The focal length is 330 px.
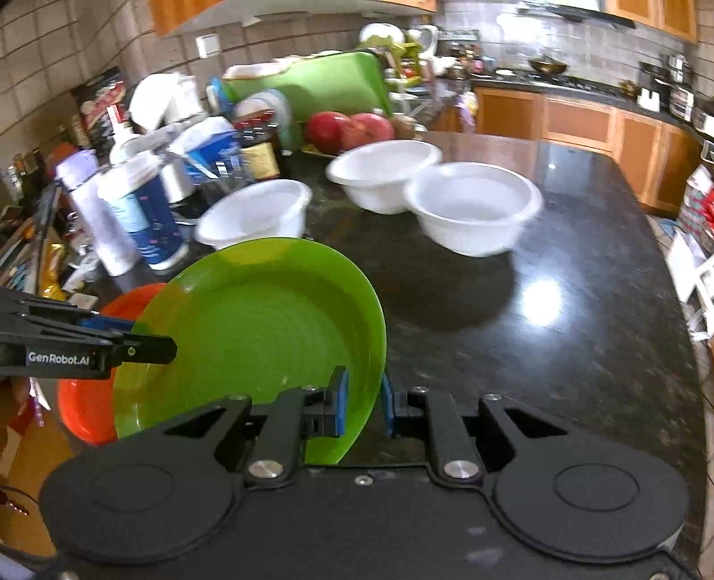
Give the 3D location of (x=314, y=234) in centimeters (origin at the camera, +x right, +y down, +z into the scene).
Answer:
(-6.1, -7.2, 38.3)

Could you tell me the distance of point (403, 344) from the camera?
0.817 ft

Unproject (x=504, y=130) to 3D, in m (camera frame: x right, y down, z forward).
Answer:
(1.038, -1.239, 2.136)

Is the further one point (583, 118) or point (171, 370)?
point (583, 118)

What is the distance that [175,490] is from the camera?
0.146 ft

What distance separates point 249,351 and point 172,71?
1083 millimetres

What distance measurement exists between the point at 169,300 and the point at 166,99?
1.520 feet

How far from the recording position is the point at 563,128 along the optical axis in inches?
74.85

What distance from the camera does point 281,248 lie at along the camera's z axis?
200 millimetres

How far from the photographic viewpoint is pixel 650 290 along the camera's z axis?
0.239m

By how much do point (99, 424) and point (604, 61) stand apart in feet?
11.215

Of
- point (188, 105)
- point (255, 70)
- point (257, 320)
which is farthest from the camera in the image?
point (255, 70)

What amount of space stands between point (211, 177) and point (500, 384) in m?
0.418

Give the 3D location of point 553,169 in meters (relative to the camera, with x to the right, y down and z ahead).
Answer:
(0.293, -0.197, 0.437)

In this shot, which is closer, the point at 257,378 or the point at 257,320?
the point at 257,378

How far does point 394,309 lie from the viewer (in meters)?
0.278

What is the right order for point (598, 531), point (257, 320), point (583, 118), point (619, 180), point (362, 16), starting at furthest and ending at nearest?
point (583, 118) > point (362, 16) > point (619, 180) > point (257, 320) > point (598, 531)

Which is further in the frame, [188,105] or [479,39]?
[479,39]

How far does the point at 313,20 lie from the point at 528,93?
5.079ft

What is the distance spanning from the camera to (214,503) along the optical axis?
44 millimetres

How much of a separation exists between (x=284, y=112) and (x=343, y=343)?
0.578 m

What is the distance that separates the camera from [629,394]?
17.7 centimetres

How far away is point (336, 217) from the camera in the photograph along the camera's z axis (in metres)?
0.402
